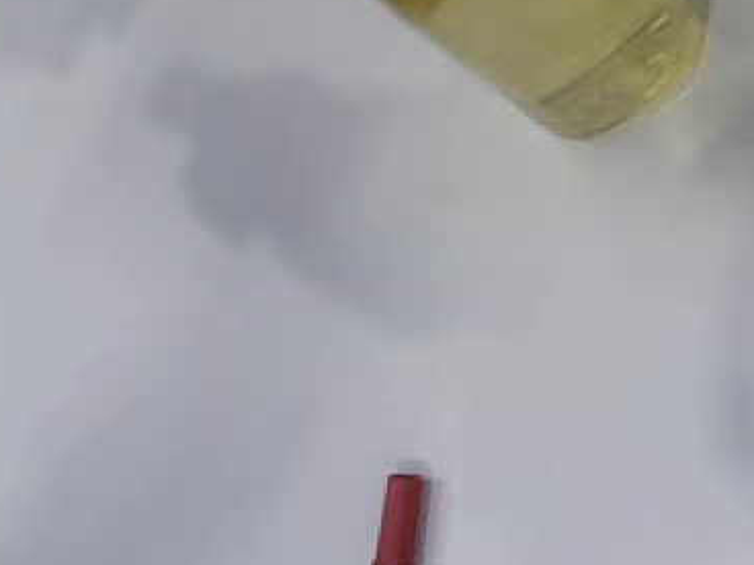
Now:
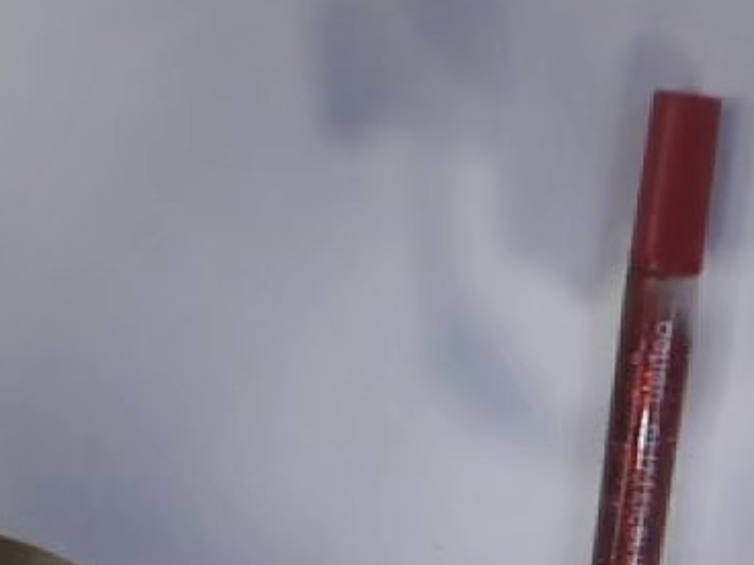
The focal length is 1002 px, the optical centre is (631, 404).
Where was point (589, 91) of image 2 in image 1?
[369, 475]
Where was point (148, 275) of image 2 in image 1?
[128, 563]
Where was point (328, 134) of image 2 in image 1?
[233, 490]
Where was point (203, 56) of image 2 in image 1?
[175, 446]
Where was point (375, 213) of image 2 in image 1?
[252, 535]
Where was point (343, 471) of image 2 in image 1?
out of view
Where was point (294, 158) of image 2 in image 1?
[214, 502]
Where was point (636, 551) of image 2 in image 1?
out of view
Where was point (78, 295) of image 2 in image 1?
out of view
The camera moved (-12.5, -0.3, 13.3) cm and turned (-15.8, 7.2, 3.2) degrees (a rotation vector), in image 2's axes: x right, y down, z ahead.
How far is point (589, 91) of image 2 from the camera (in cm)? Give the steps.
Match in image 1: (369, 475)
Lens distortion: small
Without the rotation = (369, 475) rotated by (15.8, -7.2, -3.2) degrees = (219, 212)
Parallax in x = 219 − 589 = -370 px
Pixels from centre = 219 − 631 = -412 px
Depth = (focal length × move right − pixels from centre × move ahead) / parallax = (1002 × (-12.5) − (-412) × 13.3) / (-370) = (-12525 − (-5479.6)) / (-370) = -7045.4 / (-370) = 19.0 cm
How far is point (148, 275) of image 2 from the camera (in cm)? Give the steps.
Match in image 1: (128, 563)
Lens distortion: small
Without the rotation = (128, 563) rotated by (15.8, -7.2, -3.2) degrees = (-33, 319)
Parallax in x = -33 − 148 = -181 px
Pixels from centre = -33 − 631 = -664 px
Depth = (focal length × move right − pixels from centre × move ahead) / parallax = (1002 × (-12.5) − (-664) × 13.3) / (-181) = (-12525 − (-8831.2)) / (-181) = -3693.8 / (-181) = 20.4 cm
